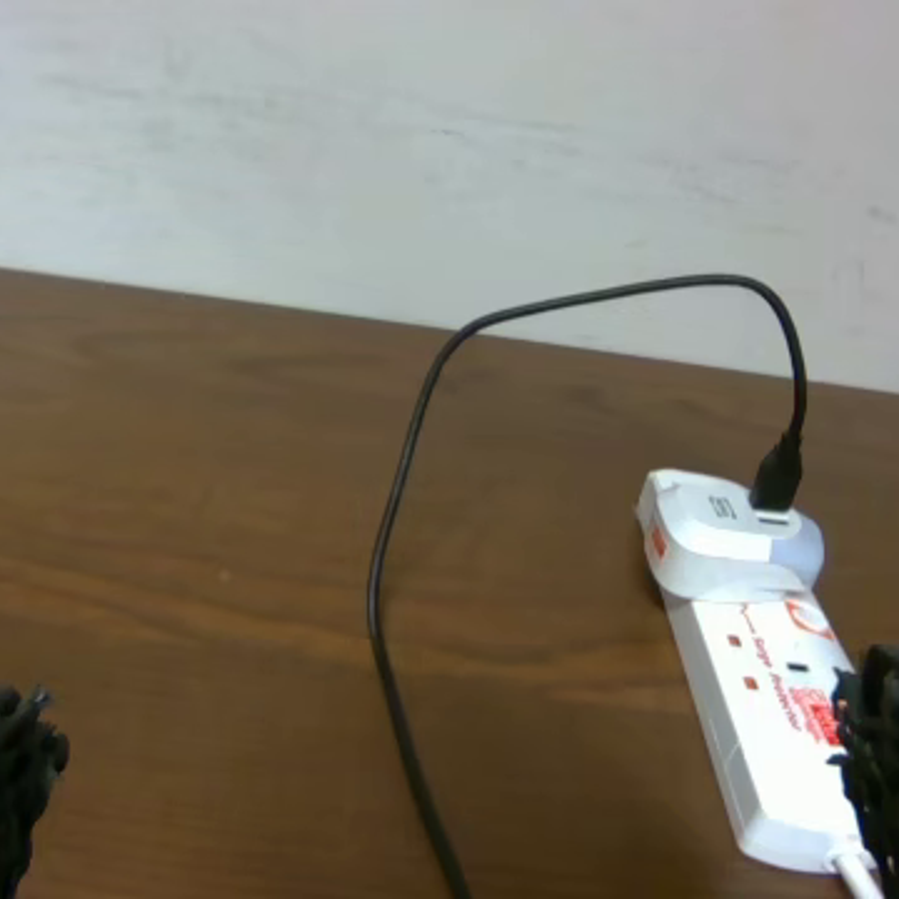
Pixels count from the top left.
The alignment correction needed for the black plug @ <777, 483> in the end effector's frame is 0.15 m to the right and 0.09 m down.
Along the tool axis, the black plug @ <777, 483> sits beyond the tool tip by 0.24 m.
